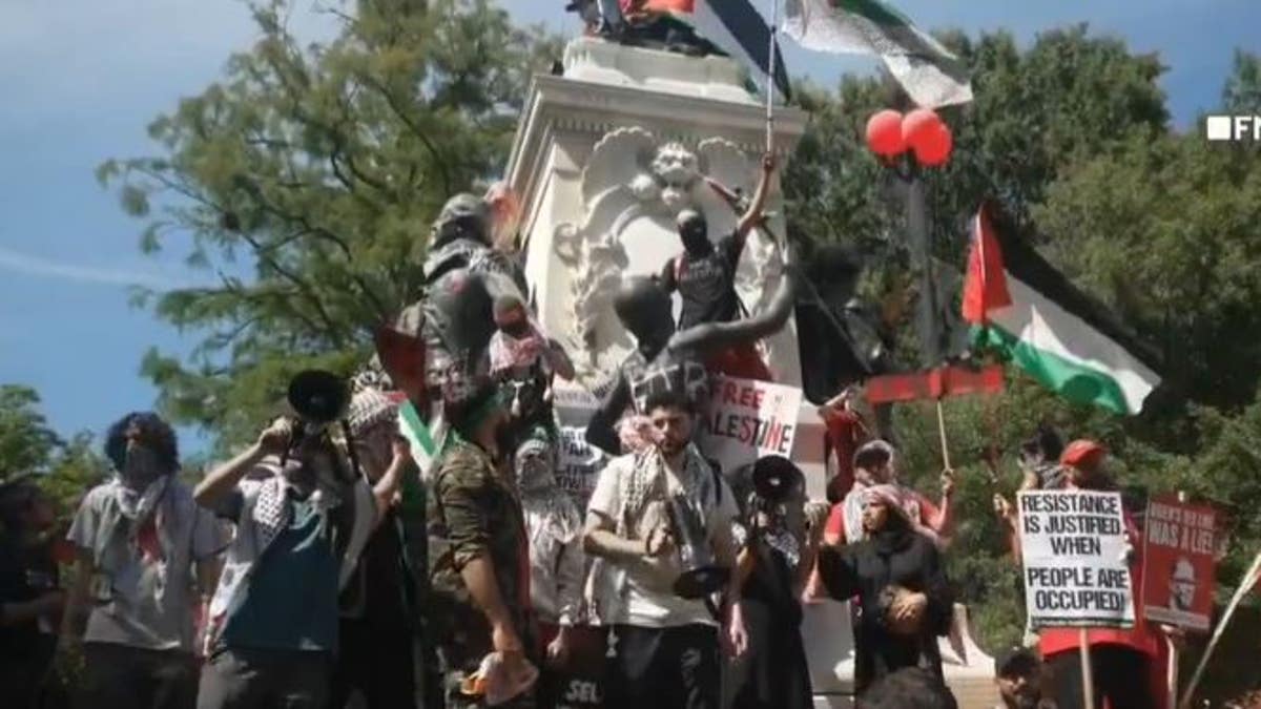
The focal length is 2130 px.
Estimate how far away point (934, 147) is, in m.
16.109
